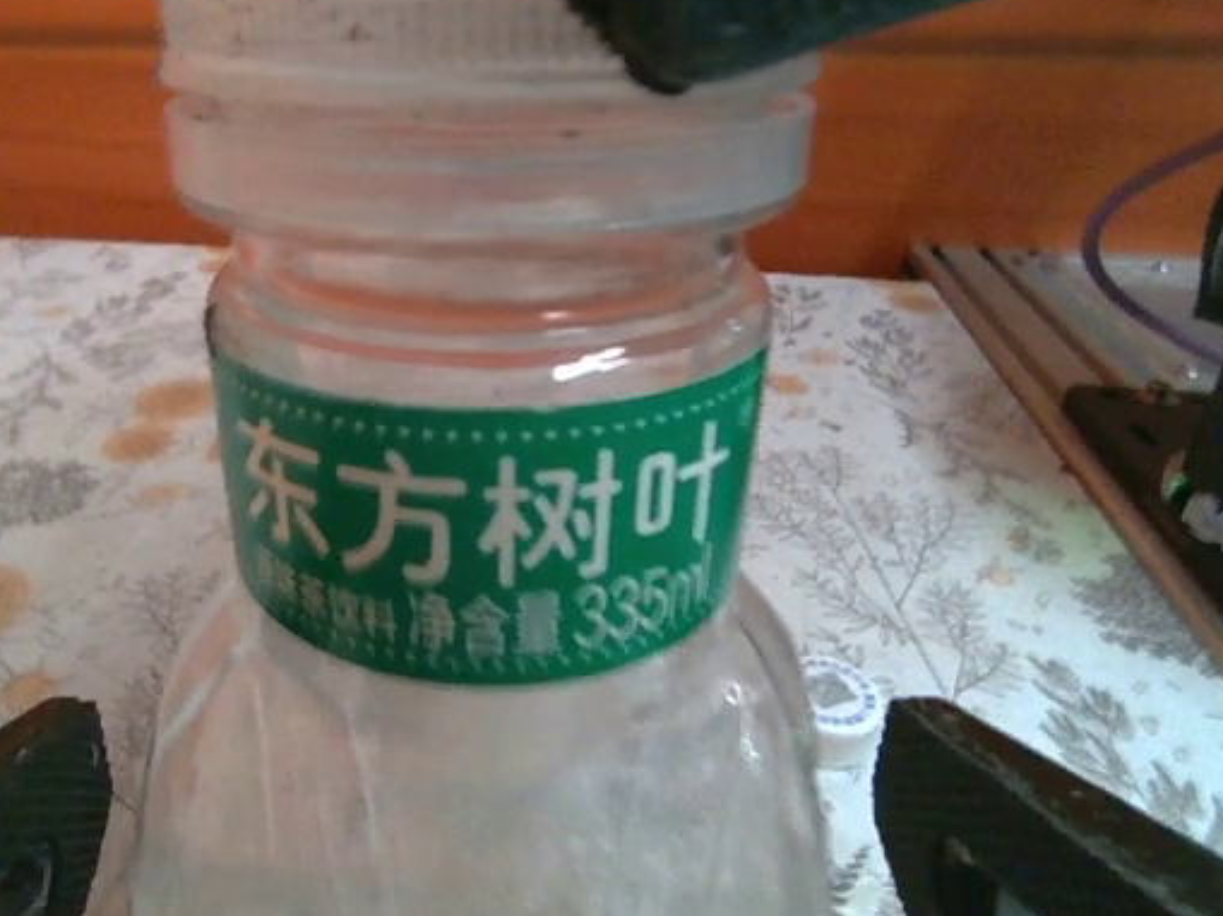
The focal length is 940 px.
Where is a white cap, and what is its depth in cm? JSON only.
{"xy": [846, 700], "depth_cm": 24.7}
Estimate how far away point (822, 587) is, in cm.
30.6
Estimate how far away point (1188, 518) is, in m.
0.313
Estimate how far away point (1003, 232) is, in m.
0.589
